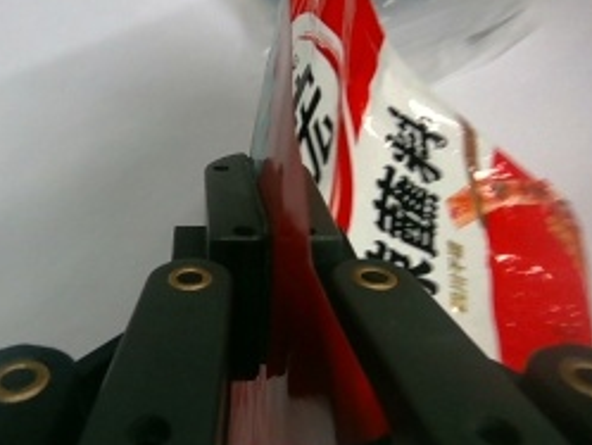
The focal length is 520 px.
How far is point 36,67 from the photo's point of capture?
0.17m

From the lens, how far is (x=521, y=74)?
0.962ft

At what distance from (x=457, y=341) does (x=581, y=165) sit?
9.57 inches

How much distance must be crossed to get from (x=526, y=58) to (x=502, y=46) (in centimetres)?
1.6

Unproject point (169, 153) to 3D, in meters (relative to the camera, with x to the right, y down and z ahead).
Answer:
(-0.046, -0.025, 0.182)

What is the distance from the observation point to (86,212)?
0.16 m

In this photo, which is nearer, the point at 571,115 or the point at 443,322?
the point at 443,322

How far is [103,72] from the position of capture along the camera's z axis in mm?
186

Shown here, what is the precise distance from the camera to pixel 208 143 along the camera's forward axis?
0.19 meters

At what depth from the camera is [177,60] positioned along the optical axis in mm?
203

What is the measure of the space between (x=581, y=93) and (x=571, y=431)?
0.29 metres

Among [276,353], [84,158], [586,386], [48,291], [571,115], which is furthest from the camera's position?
[571,115]

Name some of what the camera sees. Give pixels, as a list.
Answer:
- packet (429, 174)

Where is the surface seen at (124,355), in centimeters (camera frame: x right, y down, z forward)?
(-2.1, 1.6, 6.0)

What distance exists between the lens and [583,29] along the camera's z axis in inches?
13.49

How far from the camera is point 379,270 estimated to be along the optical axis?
3.27 inches

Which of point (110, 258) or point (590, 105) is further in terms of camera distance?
point (590, 105)
